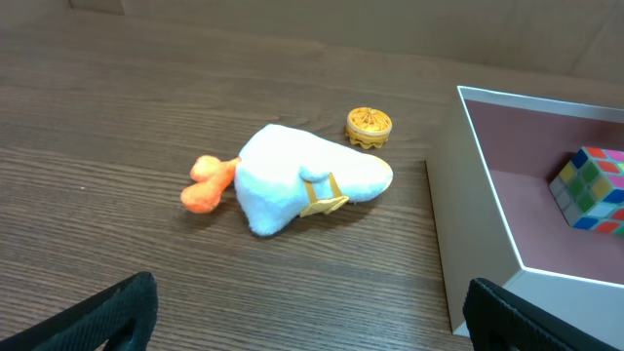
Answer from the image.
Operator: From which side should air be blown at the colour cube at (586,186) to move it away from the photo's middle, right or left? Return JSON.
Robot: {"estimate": "left"}
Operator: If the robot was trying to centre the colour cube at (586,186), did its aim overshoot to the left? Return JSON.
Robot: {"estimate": "yes"}
